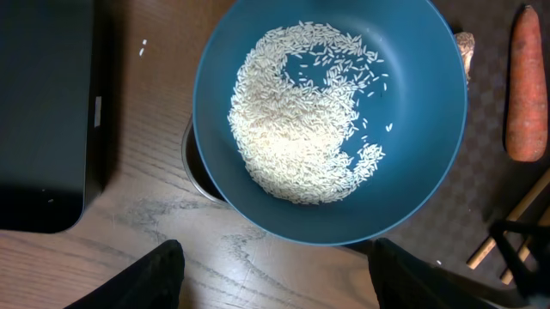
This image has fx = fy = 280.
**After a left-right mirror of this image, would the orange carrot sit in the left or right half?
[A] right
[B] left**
[B] left

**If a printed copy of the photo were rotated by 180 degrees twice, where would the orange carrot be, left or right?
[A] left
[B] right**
[B] right

